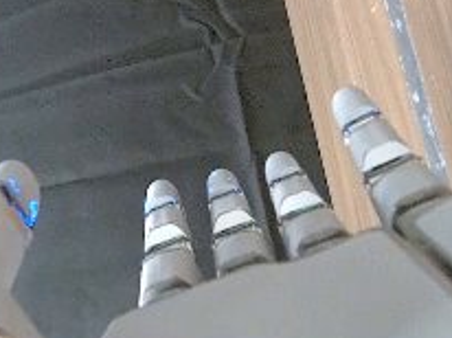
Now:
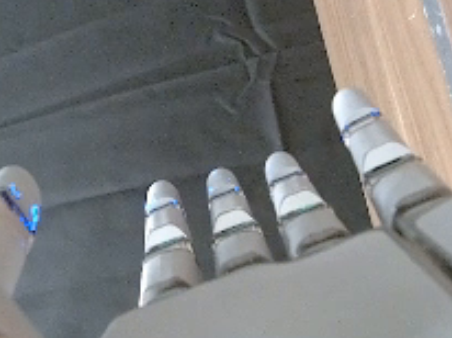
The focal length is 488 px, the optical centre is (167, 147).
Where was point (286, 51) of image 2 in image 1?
[252, 37]
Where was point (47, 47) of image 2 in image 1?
[3, 27]
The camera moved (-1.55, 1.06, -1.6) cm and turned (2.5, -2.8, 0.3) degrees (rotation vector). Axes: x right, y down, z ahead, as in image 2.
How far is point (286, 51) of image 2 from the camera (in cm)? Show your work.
Same point in image 1: (252, 37)
Lens distortion: small, but non-square pixels can throw off triangulation
Depth ~ 53.4 cm
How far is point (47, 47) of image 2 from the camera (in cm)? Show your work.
Same point in image 1: (3, 27)
Lens distortion: small, but non-square pixels can throw off triangulation
Depth ~ 59.4 cm
